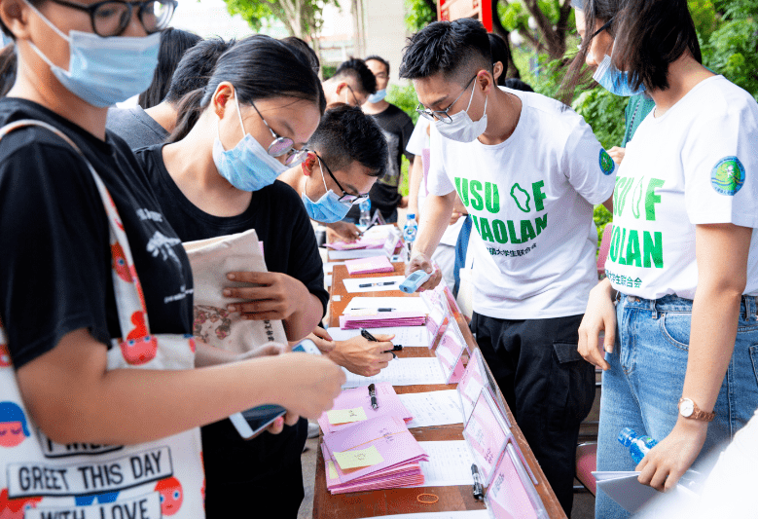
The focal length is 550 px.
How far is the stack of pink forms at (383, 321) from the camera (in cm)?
235.7
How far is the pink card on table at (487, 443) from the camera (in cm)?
125.2
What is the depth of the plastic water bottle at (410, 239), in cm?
386.5
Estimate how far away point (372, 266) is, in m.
3.227
